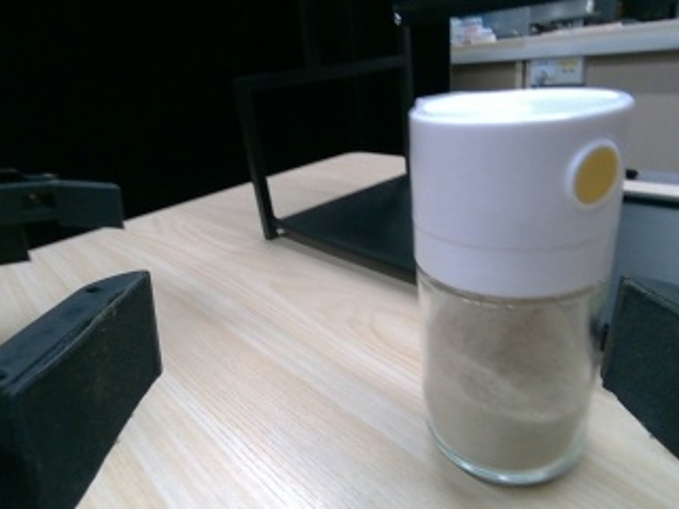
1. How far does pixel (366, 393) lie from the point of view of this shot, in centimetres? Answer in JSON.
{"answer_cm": 20.6}
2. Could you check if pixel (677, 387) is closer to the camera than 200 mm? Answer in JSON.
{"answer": true}
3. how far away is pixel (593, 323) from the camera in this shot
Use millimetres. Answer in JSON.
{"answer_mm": 144}
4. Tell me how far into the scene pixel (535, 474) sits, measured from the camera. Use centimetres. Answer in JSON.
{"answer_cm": 15.7}
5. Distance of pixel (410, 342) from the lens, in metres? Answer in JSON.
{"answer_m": 0.240}
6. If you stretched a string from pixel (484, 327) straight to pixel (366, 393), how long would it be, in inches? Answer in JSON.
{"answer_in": 3.3}
